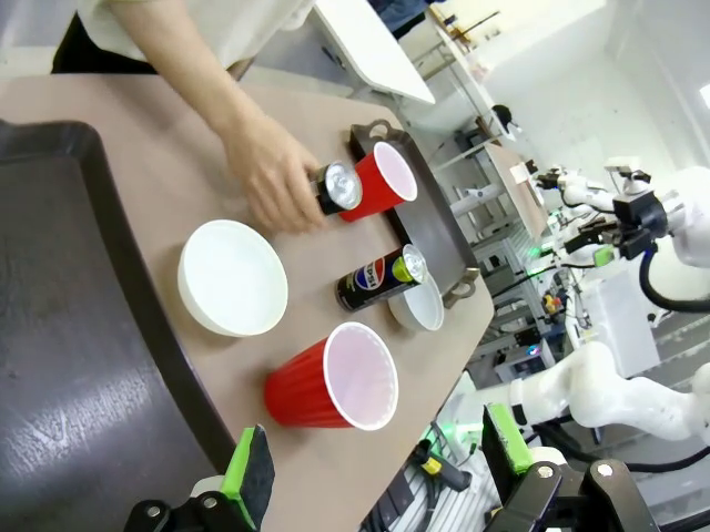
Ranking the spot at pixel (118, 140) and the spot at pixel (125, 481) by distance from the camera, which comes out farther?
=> spot at pixel (118, 140)
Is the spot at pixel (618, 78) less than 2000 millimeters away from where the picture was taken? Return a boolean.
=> False
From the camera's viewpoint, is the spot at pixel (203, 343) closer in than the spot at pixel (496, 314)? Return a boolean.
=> True
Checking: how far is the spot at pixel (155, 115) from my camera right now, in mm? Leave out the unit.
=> 399
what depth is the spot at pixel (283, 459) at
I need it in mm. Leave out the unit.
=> 364
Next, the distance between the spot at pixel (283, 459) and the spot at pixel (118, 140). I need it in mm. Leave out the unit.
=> 365
